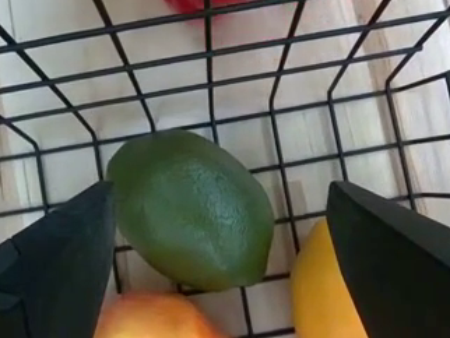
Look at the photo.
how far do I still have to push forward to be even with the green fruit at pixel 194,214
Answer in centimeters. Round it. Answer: 5
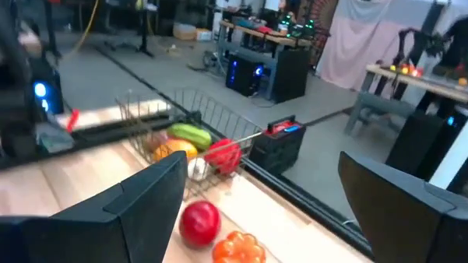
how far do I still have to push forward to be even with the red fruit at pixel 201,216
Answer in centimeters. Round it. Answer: 22
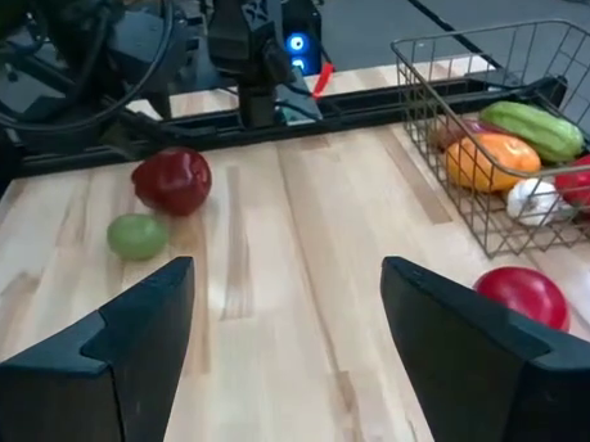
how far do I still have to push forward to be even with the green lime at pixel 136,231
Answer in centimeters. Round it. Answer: 29
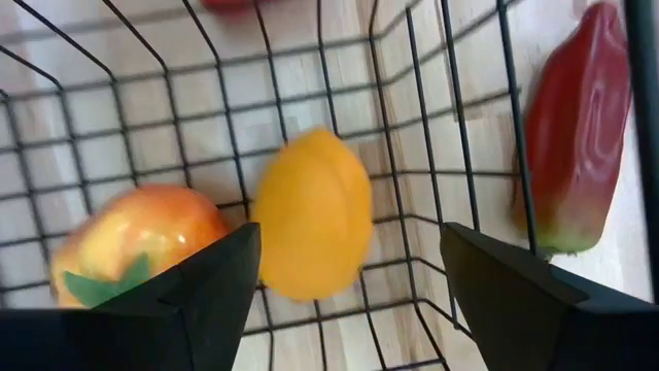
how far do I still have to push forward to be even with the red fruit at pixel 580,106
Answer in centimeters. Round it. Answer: 7
